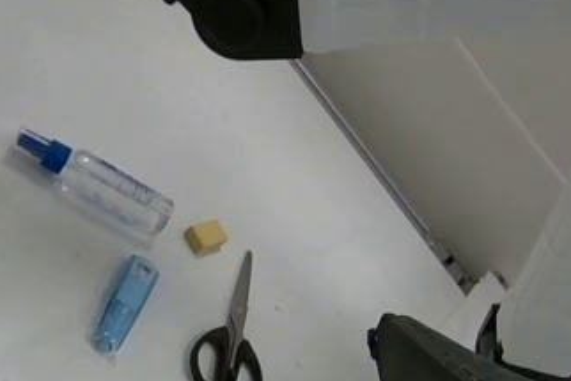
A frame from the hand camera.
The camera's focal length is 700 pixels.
sideways move to the tan eraser at x=208, y=238 (centimeters)	2 right
fingertip approach offset of the tan eraser at x=208, y=238 (centimeters)	29
